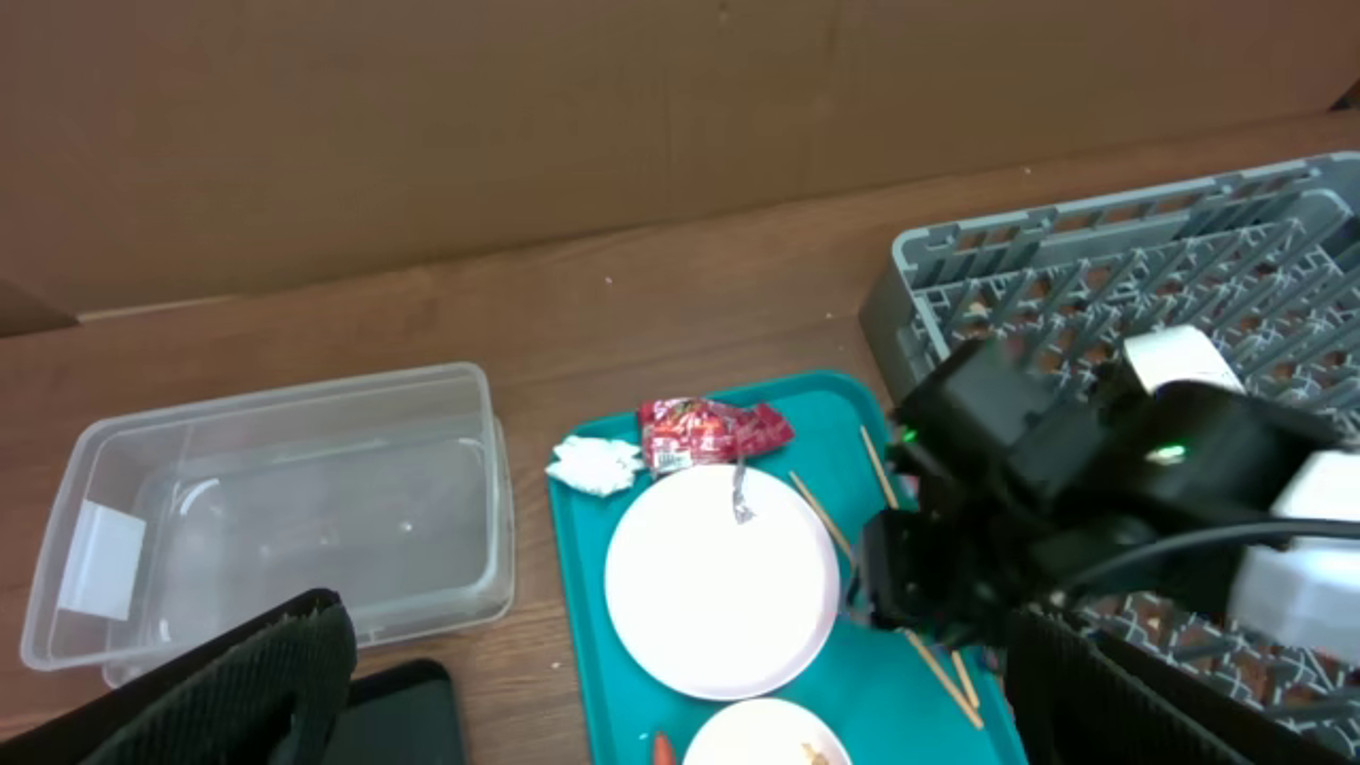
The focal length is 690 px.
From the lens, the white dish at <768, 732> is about 49.2 centimeters away.
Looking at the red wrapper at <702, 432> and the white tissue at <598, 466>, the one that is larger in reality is the red wrapper.
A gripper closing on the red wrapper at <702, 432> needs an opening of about 5.3 centimeters.
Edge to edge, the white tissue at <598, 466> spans 4.6 centimeters.
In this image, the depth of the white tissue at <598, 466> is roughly 57.8 centimeters.
